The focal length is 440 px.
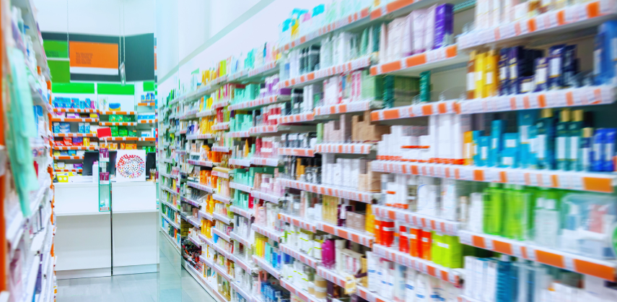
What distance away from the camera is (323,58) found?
11.7 ft

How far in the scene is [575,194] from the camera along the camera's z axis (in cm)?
189

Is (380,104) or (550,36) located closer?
(550,36)

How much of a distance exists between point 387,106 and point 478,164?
881mm

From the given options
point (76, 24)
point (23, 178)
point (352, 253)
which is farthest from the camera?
point (76, 24)

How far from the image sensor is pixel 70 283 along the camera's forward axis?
22.5 ft

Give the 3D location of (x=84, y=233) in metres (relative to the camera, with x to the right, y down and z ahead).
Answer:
(-3.59, 1.33, 7.08)

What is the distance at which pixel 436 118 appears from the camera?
2.50 m

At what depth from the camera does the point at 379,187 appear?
3.04 meters

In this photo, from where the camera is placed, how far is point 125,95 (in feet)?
43.0

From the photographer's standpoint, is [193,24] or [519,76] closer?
[519,76]

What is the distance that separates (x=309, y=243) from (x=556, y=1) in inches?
101

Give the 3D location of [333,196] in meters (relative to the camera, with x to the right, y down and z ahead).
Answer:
(0.19, 0.36, 3.53)

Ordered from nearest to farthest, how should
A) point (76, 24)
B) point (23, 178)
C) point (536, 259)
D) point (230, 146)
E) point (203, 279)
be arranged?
point (23, 178) → point (536, 259) → point (230, 146) → point (203, 279) → point (76, 24)

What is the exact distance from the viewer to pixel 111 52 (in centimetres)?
1141

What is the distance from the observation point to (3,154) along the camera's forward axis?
1.18 metres

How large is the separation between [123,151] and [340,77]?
540 centimetres

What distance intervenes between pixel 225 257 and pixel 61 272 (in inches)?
124

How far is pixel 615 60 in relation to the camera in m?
1.66

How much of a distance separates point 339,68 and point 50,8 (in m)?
11.8

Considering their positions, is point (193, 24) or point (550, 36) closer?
point (550, 36)

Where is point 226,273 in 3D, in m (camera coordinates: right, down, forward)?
(-1.07, 1.59, 5.77)

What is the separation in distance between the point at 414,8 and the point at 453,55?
60 cm
